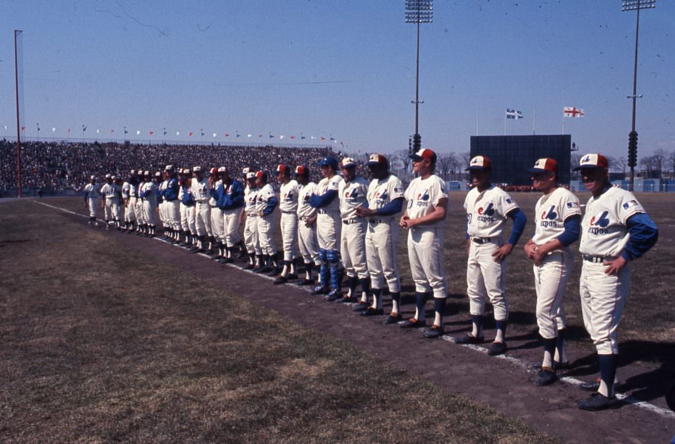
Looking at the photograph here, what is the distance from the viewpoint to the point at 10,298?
888 centimetres

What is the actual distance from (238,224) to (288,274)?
247cm

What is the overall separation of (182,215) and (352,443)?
41.7 ft

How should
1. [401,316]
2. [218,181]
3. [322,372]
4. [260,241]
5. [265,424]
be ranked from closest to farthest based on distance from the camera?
[265,424]
[322,372]
[401,316]
[260,241]
[218,181]

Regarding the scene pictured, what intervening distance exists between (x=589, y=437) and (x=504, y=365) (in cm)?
158

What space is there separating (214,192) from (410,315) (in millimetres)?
6746

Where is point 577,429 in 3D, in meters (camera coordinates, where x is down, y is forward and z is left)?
(1.50, 4.02, -1.74)

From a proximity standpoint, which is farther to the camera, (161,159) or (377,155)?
(161,159)

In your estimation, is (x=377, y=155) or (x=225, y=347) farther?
(x=377, y=155)

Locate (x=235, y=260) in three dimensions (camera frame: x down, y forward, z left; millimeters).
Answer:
(910, 12984, 2384)

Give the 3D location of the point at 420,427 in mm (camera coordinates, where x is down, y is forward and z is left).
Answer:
(1497, 4051, -604)

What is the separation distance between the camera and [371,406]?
4.46 meters

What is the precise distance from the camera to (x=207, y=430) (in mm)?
4051

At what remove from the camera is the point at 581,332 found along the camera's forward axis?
666 cm

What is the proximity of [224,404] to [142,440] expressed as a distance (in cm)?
76

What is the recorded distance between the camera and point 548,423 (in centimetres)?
414

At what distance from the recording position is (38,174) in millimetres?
57031

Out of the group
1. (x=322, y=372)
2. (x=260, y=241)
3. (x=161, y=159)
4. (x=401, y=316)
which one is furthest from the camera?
(x=161, y=159)

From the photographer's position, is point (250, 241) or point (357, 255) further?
point (250, 241)

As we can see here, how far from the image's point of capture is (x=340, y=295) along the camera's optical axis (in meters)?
8.79

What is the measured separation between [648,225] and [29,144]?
68402 mm

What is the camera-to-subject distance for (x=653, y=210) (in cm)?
2892

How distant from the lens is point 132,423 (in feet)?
13.7
